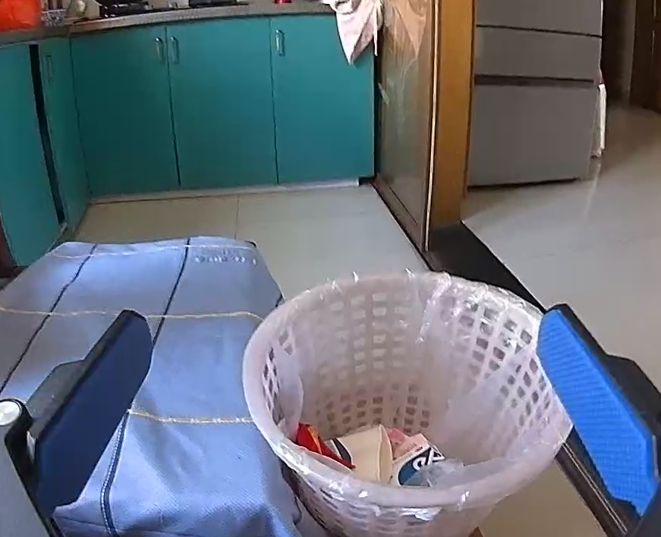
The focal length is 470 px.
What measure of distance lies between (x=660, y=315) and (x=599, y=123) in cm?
142.5

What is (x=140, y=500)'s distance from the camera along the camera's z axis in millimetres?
306

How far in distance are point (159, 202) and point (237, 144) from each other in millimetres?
419

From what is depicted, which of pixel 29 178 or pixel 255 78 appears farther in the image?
pixel 255 78

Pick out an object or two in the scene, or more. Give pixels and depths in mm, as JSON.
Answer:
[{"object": "lined white basket", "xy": [354, 332], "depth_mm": 490}]

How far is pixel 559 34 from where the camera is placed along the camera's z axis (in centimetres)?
162.9

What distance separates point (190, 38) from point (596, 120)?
76.12 inches

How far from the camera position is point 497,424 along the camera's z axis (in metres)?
0.449

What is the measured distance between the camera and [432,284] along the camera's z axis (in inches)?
19.01

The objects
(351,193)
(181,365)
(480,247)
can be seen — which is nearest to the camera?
(181,365)

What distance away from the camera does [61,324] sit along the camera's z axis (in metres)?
0.496

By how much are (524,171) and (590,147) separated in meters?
0.401

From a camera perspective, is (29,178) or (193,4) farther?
(193,4)

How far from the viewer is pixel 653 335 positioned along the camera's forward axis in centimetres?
106.3

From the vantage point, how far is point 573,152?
1.936 m

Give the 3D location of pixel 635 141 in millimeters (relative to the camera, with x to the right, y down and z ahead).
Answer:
(2159, -805, 2700)

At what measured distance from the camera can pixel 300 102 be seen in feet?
5.863

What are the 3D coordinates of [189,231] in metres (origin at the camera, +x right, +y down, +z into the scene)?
(-0.518, -0.124, 1.664)
